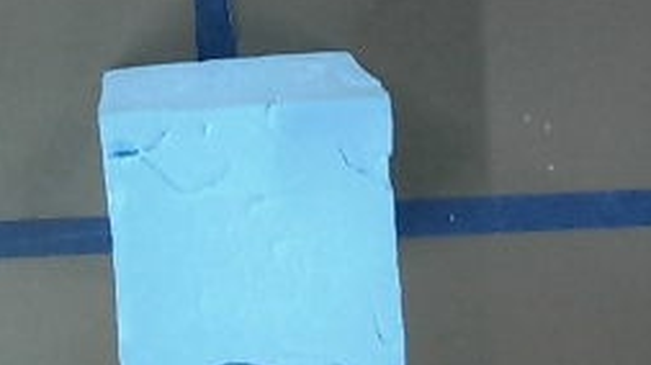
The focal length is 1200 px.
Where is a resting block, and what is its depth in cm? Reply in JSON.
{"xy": [250, 201], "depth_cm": 24.4}
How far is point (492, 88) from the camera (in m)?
0.299
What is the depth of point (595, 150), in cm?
30.2
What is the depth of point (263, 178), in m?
0.243
